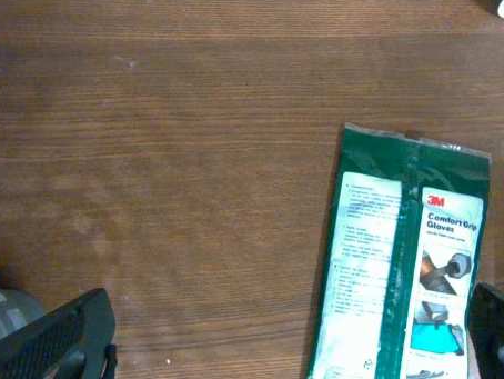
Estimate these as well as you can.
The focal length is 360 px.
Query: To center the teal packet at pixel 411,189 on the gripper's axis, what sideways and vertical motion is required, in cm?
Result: Shift 10.4 cm right and 7.5 cm down.
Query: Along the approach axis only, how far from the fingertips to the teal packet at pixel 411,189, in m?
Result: 0.210 m ahead.
